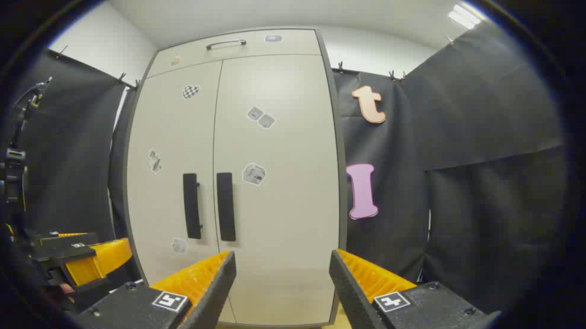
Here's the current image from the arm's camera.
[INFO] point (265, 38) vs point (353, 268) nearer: Point (353, 268).
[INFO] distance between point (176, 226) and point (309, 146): 0.35m.
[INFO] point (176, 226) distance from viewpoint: 0.34m.
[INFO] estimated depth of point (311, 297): 0.33m.
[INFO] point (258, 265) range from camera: 0.34m.
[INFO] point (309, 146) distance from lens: 0.38m.
